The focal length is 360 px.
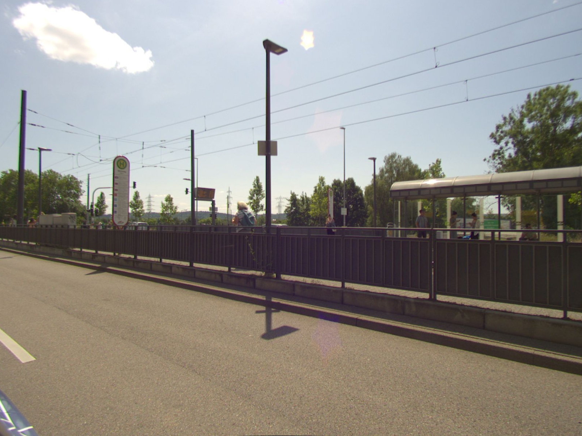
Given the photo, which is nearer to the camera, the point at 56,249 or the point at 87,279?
the point at 87,279

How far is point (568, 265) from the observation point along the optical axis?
13.0 ft

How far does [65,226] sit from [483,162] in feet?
146

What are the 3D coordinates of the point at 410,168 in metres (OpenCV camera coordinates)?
(21.16, -8.50, 64.97)

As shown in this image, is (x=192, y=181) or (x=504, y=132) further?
(x=504, y=132)

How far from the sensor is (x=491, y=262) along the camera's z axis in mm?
4444

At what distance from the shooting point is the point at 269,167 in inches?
282

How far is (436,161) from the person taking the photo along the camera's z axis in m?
35.8

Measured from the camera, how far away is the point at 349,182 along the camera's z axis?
74626 mm

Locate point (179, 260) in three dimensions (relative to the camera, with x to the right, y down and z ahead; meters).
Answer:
(-2.71, 1.02, 8.81)

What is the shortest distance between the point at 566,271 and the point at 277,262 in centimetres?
425

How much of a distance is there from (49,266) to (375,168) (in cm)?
1521

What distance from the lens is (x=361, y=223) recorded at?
3124 inches

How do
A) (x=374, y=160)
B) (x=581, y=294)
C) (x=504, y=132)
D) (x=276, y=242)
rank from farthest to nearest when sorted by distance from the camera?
(x=504, y=132) → (x=374, y=160) → (x=276, y=242) → (x=581, y=294)

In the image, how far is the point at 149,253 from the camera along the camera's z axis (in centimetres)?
989

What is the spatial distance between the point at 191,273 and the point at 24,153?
1896 cm

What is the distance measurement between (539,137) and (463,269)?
4506 cm

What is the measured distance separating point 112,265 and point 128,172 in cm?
306

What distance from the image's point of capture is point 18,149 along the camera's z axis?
2070 cm

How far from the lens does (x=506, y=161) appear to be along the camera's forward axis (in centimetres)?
4850

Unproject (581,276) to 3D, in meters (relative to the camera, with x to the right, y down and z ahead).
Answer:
(3.07, 0.60, 3.90)

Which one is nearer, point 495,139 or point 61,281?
point 61,281

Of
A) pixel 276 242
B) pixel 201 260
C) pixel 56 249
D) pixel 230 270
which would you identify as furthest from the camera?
pixel 56 249
